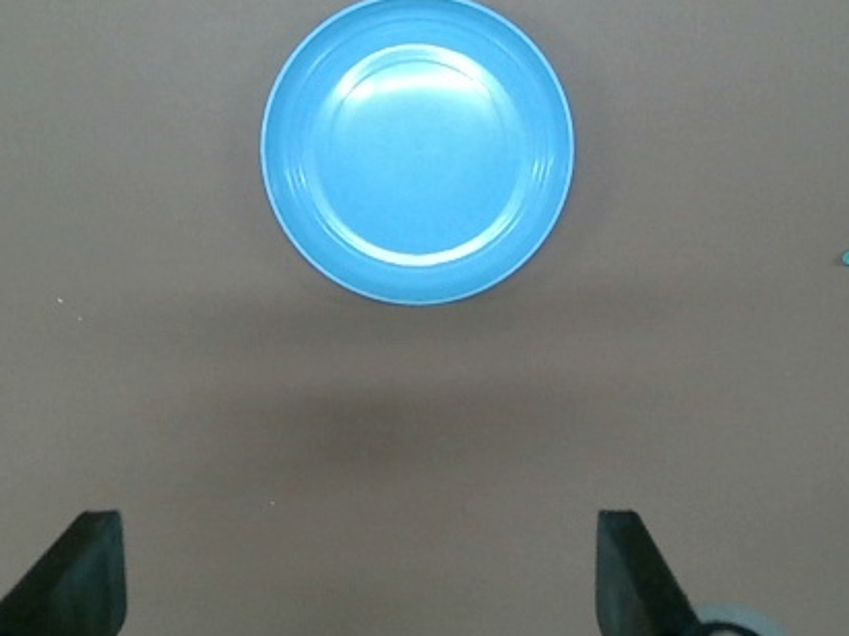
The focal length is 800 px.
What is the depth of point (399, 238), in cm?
52.8
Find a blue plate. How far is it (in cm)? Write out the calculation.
Position in the image: (416, 151)
Opposite edges: (261, 148), (575, 148)
Span in pixels = 575 − 261 = 314 px
Actual span ≈ 19.9 cm
Depth = focal length × actual span / span in pixels = 800 × 19.9 / 314 = 50.7 cm
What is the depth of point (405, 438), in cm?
55.4
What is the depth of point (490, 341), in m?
0.547
